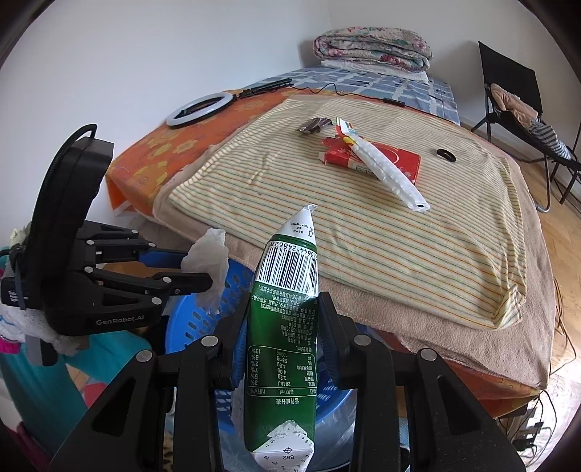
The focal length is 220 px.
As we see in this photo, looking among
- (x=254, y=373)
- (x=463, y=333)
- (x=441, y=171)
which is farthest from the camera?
(x=441, y=171)

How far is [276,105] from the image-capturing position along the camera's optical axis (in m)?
0.561

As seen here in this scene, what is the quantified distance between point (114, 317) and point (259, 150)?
34.2cm

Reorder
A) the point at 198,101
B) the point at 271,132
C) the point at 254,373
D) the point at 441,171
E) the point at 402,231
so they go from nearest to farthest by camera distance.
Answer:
the point at 254,373
the point at 402,231
the point at 441,171
the point at 271,132
the point at 198,101

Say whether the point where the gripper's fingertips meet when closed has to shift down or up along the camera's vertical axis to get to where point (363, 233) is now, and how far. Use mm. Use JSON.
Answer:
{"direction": "up", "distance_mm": 45}

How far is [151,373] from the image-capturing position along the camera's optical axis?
0.056 m

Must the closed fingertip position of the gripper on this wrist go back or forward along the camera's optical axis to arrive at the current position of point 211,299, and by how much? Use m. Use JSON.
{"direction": "forward", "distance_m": 0.054}

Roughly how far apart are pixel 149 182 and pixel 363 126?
0.457 meters

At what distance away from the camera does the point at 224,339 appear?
78 millimetres

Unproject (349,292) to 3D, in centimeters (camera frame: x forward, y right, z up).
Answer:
(20.1, 6.0, -4.8)

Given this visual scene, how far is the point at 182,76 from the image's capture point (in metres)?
0.651

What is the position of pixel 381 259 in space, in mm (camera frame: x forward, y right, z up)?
(214, 98, -19)

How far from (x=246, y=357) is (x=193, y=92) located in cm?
101.0

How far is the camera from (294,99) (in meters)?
0.534

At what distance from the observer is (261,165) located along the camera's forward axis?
0.336 metres

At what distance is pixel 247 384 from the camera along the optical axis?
0.082 meters

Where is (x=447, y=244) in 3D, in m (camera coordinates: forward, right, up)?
(0.209, 0.186, -0.003)

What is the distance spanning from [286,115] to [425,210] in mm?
377

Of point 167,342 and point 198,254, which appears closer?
point 198,254

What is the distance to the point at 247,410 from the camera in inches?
2.96

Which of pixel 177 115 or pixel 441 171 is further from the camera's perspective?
pixel 177 115

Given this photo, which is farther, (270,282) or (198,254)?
(198,254)

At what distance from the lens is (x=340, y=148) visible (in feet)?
1.001

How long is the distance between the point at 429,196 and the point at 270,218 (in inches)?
8.58

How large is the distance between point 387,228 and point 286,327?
0.187m

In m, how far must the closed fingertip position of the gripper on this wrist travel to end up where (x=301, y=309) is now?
0.026

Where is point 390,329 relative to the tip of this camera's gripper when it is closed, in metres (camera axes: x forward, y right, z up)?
(0.043, 0.092, -0.042)
